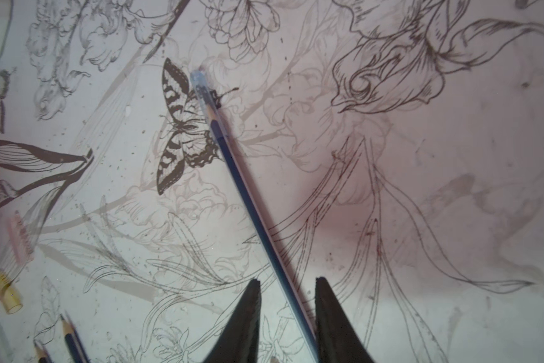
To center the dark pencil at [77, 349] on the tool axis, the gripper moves 18.6cm to the left and 12.8cm down.
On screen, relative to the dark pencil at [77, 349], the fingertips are higher.
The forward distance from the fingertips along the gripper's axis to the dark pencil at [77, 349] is 3.8cm.
